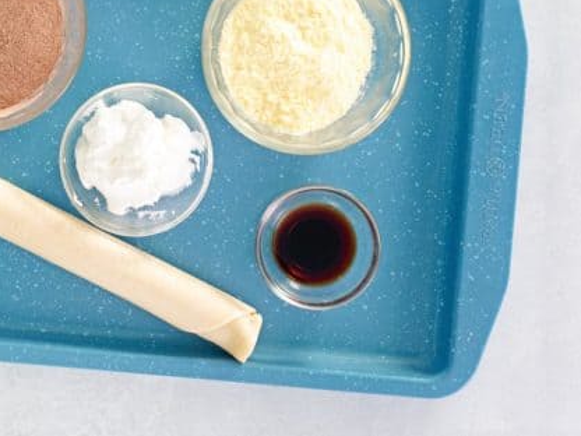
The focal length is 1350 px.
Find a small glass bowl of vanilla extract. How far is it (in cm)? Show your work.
Position in the image: (317, 248)
Endpoints: (260, 224), (374, 270)
Size in the image = sqrt((374 - 260)**2 + (270 - 224)**2) = 123 px
Actual size ~ 7.2 cm
Distance from the camera = focal length * actual size / size in the image = 1350 * 7.2 / 123 = 79.0 cm
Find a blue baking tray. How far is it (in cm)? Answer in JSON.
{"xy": [148, 37], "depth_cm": 78.9}
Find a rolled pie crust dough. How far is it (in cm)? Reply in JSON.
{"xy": [55, 232], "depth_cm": 77.1}
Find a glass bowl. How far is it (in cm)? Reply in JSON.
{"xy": [381, 62], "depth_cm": 77.8}
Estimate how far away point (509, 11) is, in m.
0.780
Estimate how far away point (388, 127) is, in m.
0.791
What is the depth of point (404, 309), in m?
0.794
